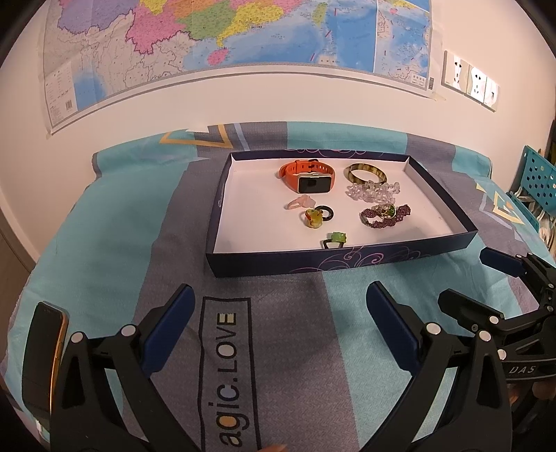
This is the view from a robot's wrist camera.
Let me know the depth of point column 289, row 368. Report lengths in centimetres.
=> 12.2
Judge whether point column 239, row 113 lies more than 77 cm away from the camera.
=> nope
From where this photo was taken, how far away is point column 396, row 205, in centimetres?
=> 24.9
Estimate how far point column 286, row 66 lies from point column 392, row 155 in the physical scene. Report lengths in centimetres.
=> 23.4
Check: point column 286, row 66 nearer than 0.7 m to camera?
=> yep
